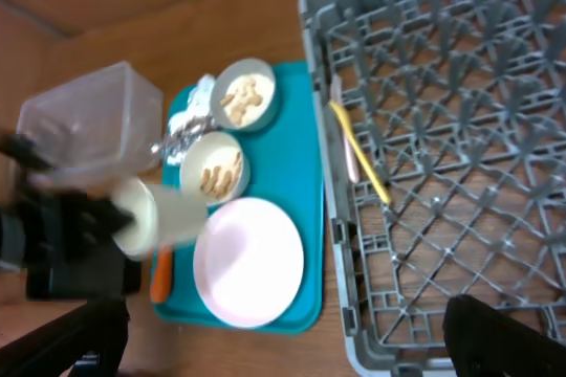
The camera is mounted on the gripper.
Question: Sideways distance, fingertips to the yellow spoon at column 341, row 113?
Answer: right: 2.8 inches

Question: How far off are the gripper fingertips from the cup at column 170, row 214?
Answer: 10.9 inches

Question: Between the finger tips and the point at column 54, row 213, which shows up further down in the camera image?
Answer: the finger tips

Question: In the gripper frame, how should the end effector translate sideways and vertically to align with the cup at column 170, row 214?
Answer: left: 4.6 inches, down: 3.8 inches

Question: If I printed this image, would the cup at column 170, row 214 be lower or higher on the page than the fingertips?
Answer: higher

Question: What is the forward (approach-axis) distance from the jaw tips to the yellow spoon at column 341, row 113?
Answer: 14.7 inches

